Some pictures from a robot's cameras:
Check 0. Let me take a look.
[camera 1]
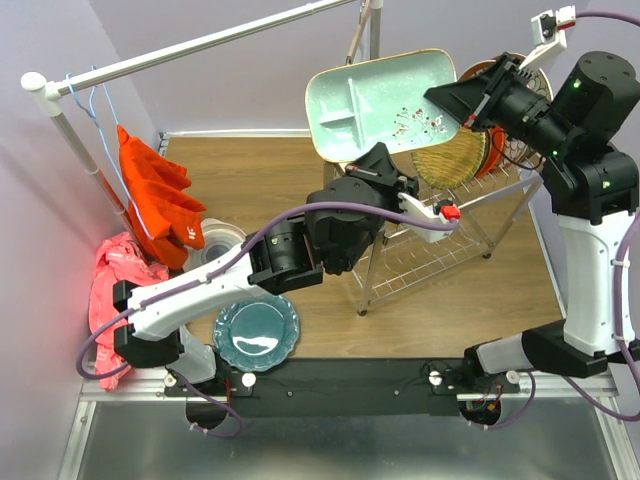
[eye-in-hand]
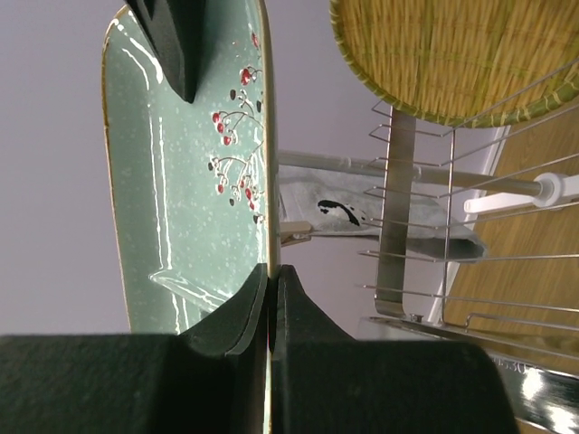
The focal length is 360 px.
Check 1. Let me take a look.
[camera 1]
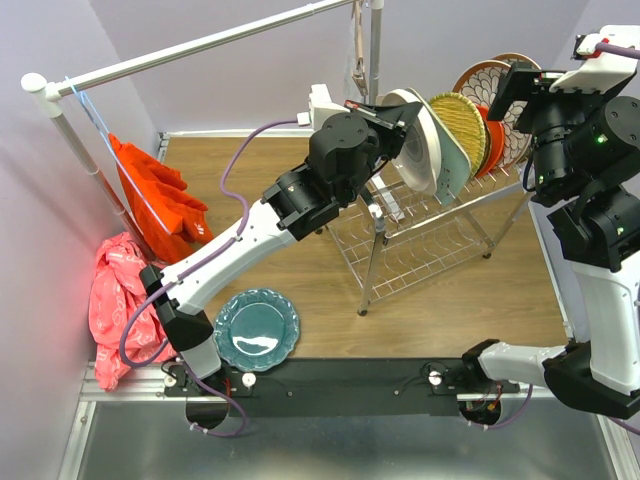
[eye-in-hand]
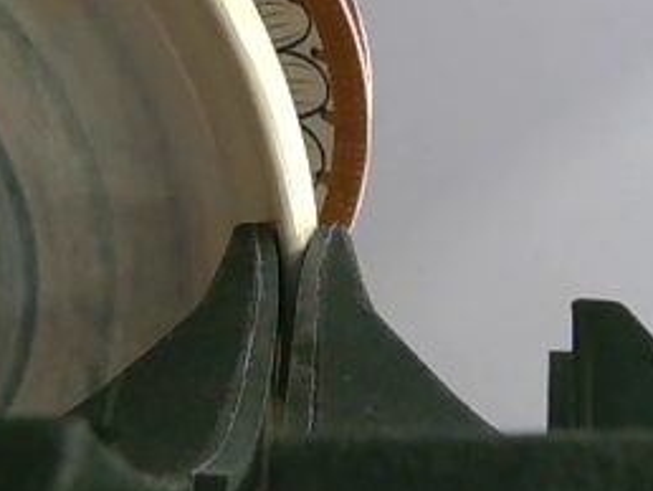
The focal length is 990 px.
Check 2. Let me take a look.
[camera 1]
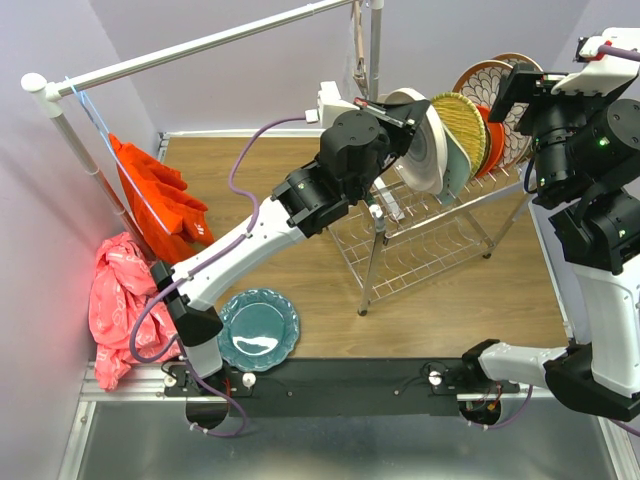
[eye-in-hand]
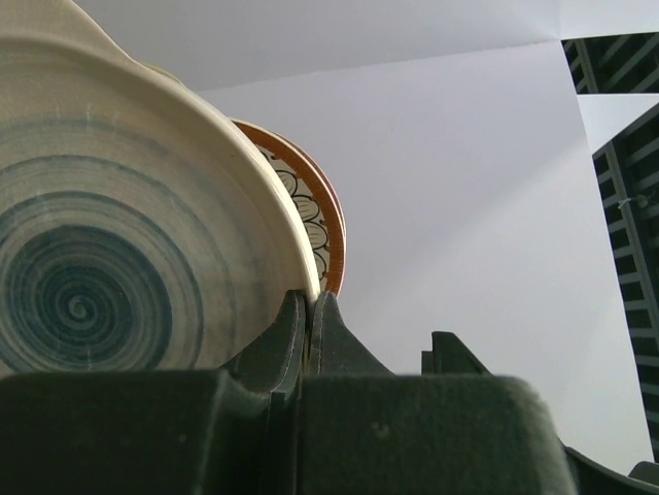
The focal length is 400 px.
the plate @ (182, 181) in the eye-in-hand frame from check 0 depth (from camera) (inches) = 8.1
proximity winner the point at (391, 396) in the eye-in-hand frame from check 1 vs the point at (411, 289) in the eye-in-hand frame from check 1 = point at (391, 396) in the eye-in-hand frame from check 1
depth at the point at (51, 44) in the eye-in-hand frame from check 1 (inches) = 6.0
